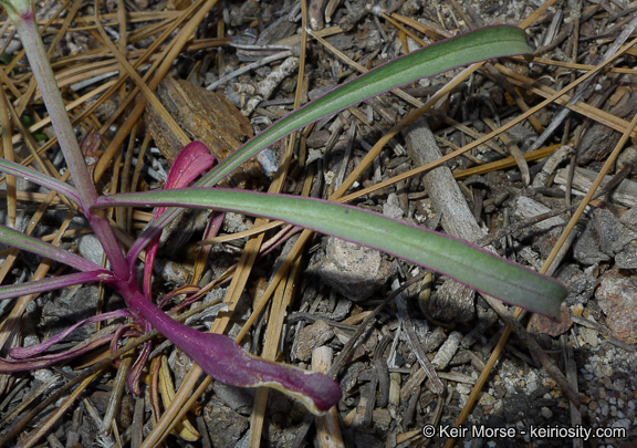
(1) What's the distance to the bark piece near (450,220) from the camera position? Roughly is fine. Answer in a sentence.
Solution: It's about 11 centimetres away.
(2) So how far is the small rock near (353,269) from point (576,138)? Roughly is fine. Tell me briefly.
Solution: Close to 5 centimetres.
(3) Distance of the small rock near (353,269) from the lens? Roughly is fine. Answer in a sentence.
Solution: The depth is 11 centimetres.
